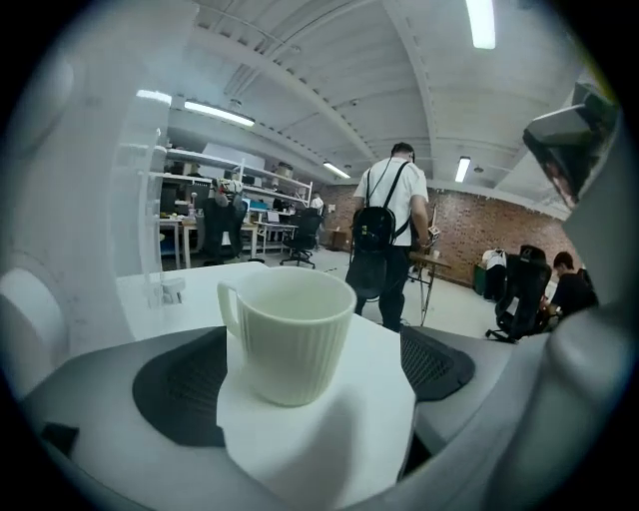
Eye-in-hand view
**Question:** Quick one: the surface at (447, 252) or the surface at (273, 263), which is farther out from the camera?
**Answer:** the surface at (447, 252)

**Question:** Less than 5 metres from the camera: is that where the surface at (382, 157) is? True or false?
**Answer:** true

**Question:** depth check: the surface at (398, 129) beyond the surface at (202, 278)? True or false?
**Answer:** true

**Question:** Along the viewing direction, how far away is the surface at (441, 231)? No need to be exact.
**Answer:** 3.4 metres

